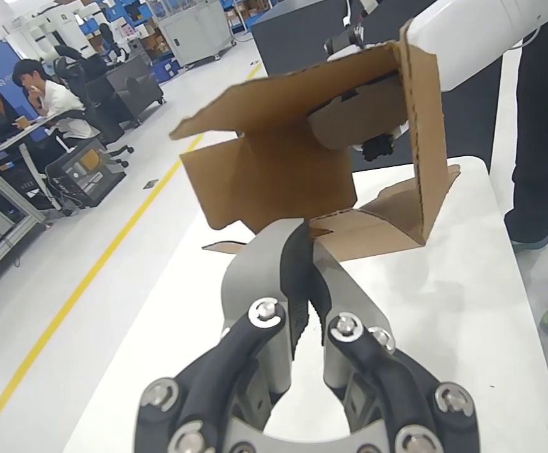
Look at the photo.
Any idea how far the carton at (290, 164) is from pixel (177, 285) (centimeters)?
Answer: 46.0 cm
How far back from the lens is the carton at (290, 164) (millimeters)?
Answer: 173 mm
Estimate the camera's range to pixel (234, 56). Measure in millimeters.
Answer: 4997 mm
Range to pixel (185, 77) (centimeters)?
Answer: 521.3 cm
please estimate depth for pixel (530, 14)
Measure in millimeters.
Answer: 272 mm
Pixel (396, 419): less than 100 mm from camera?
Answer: yes
